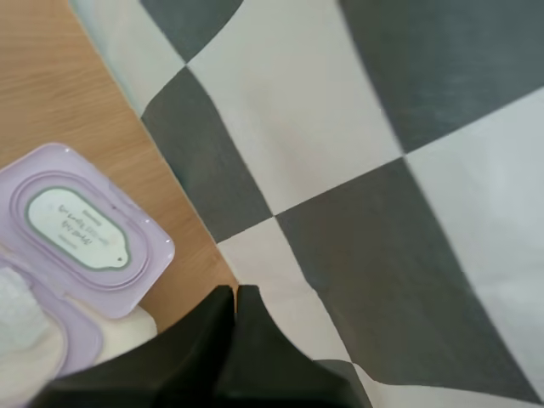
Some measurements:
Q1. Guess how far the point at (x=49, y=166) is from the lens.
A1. About 20.4 centimetres.

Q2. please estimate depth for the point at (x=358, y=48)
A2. About 16.8 centimetres.

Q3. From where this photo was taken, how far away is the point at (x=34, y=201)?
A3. About 19.4 centimetres.

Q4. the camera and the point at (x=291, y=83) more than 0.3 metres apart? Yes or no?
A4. No.

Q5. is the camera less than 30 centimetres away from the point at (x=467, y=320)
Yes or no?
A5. Yes.

